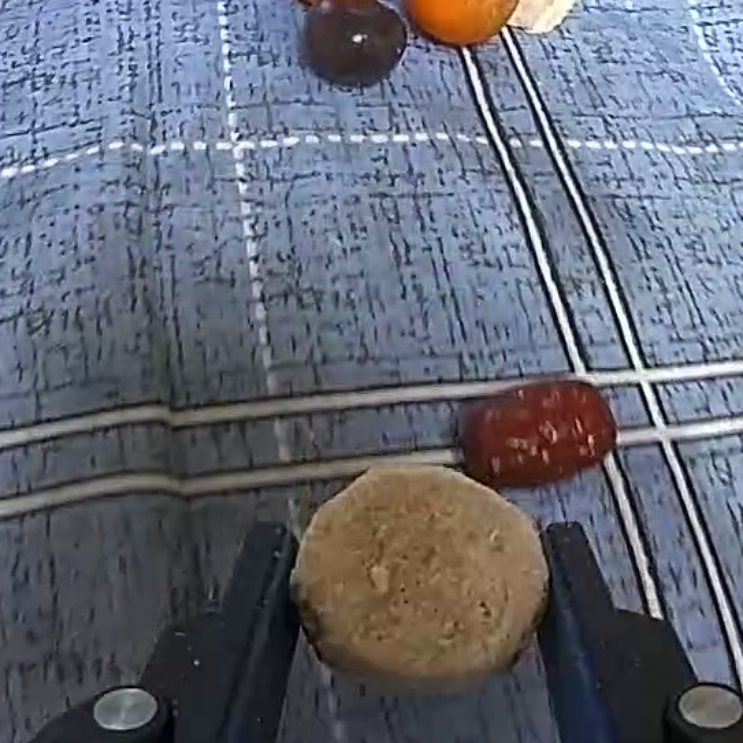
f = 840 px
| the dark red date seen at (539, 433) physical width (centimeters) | 2.0 |
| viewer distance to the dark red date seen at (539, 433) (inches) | 6.5 |
